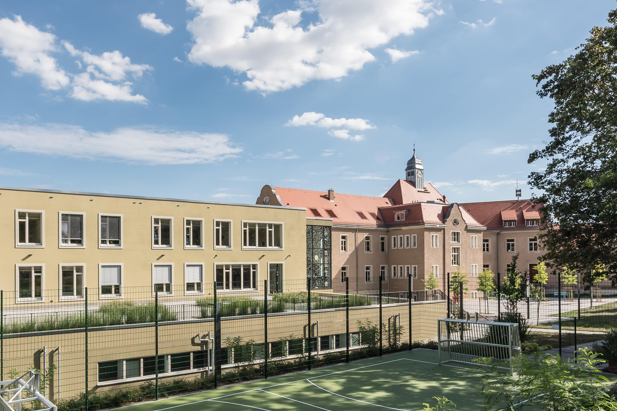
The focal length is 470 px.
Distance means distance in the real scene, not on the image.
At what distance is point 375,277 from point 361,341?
99.5 ft

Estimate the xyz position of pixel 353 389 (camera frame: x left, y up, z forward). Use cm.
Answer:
(-125, -525, 1322)

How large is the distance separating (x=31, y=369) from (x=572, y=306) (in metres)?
34.8

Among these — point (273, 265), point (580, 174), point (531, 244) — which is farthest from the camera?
point (531, 244)

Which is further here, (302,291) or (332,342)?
(302,291)

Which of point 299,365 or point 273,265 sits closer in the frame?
point 299,365

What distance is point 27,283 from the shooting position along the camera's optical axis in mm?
22570

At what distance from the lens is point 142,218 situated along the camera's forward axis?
26015mm

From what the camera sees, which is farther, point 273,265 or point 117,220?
point 273,265

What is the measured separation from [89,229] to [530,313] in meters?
27.2

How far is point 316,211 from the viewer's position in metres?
47.5

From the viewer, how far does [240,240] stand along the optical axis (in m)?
30.0

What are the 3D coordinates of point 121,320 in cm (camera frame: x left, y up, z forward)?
(598, -370, 1486)

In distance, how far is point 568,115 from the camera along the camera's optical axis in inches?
799

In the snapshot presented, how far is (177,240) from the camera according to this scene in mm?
27111

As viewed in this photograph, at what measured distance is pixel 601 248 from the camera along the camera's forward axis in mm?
19658

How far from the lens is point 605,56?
19.8m

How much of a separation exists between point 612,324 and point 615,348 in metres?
2.35

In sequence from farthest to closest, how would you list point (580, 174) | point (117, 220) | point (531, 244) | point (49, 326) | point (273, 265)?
point (531, 244), point (273, 265), point (117, 220), point (580, 174), point (49, 326)

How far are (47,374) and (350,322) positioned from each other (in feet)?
39.2

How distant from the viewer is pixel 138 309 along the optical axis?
15.8 m

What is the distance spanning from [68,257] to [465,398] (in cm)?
1994

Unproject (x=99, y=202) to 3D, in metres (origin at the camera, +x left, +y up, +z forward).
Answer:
(10.98, 0.08, 24.65)
